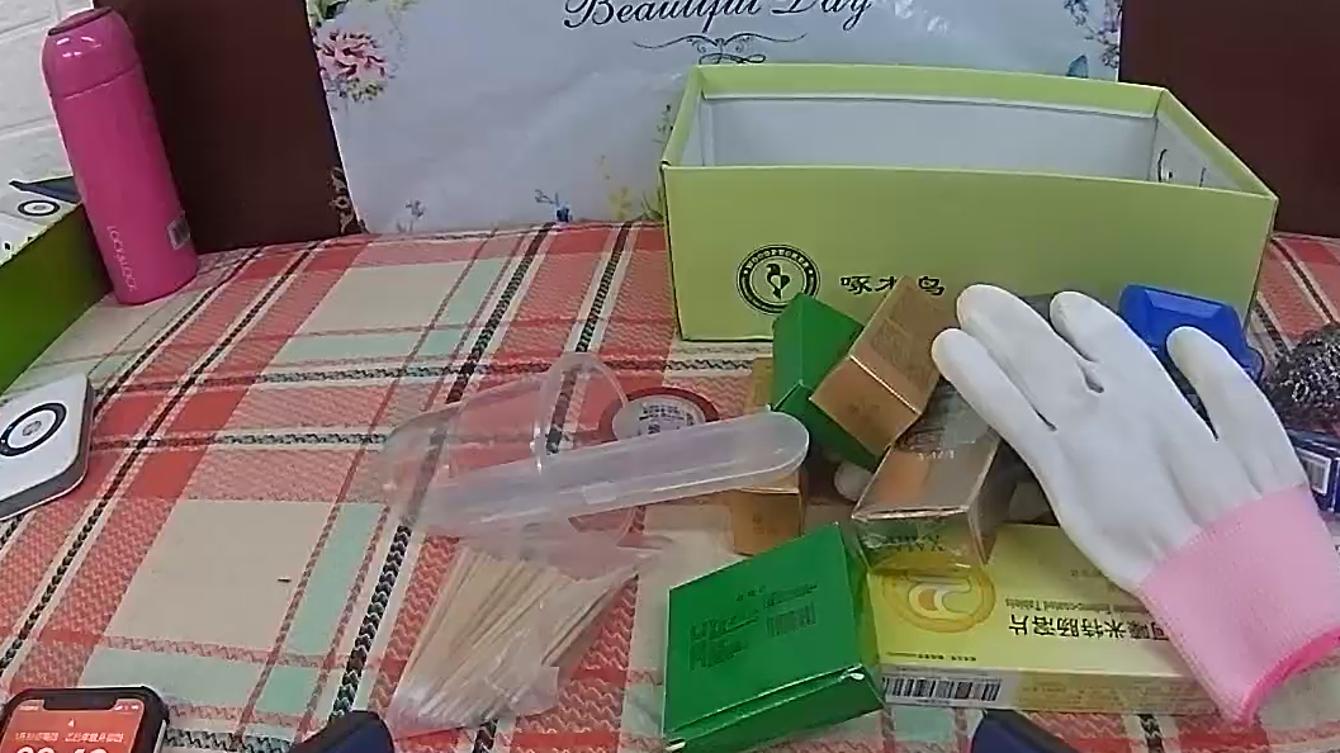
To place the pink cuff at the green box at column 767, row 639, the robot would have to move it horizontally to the left in the image.
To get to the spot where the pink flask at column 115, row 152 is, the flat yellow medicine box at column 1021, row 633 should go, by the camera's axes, 45.4 centimetres left, 25.3 centimetres up and 21.7 centimetres forward.
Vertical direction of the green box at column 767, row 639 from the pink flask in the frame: down
